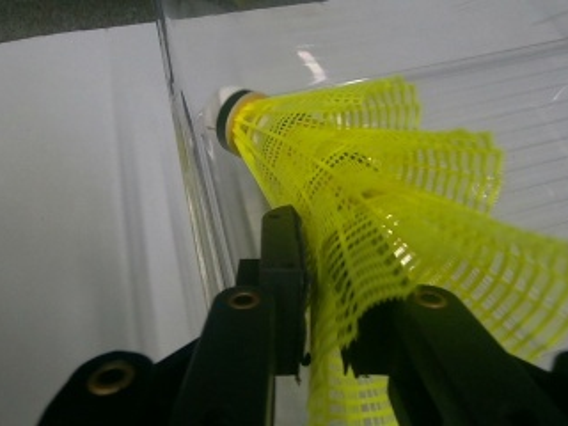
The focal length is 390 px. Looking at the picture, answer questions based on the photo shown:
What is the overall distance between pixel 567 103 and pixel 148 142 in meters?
0.226

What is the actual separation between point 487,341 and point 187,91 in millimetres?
186

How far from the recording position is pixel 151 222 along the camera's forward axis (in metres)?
0.175

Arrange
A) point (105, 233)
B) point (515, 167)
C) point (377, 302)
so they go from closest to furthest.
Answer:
point (377, 302)
point (105, 233)
point (515, 167)

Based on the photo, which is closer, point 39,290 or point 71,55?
point 39,290

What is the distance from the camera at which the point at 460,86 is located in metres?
0.214

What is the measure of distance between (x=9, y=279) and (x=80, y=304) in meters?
0.033

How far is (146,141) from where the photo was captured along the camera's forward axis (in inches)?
7.51

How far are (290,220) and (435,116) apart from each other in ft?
0.480

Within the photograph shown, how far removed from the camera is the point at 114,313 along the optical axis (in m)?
0.159

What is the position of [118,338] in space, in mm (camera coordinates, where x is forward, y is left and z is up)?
(155, 67, -51)

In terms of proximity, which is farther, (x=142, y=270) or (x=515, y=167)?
(x=515, y=167)

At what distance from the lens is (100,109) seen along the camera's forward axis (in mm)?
196

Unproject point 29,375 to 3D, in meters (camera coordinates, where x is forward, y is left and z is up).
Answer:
(0.148, 0.099, -0.063)

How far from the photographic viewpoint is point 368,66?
0.707 feet

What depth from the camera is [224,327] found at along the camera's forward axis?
6.3 cm

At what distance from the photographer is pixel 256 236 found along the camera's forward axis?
174 millimetres

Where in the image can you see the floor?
[34, 22]
